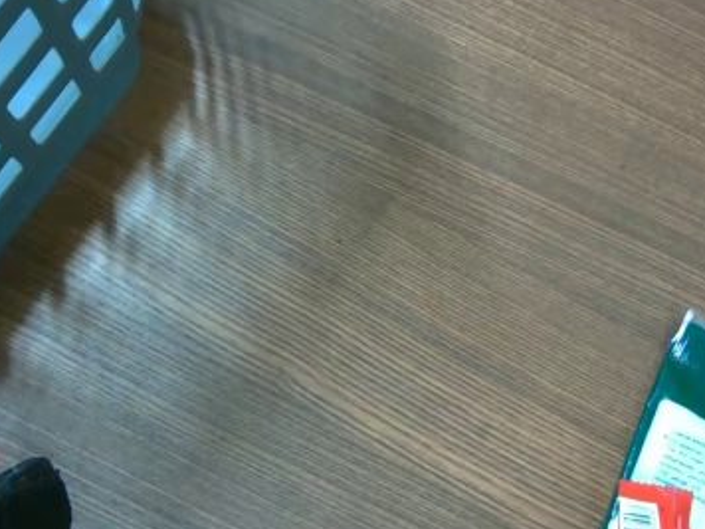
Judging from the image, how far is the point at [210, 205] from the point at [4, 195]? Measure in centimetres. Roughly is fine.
About 8 centimetres.
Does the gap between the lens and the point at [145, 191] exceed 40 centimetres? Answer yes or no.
No.
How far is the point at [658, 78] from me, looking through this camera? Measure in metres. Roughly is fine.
About 0.32 metres.
